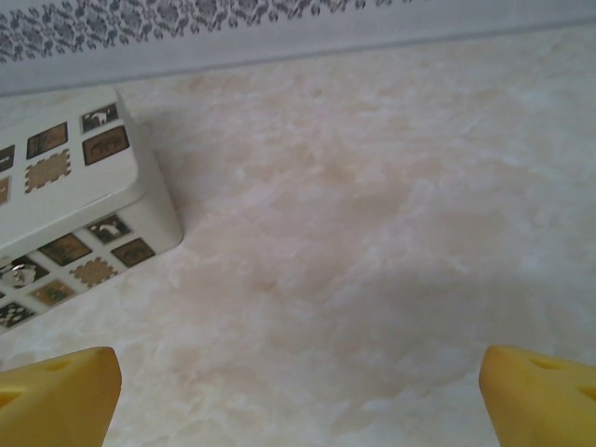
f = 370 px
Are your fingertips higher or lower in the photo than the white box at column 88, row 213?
lower
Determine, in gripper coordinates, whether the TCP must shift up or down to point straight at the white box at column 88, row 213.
down
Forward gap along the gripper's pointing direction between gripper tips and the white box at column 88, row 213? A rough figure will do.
0.18 m
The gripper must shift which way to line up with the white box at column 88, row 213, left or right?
left
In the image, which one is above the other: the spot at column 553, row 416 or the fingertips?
the fingertips
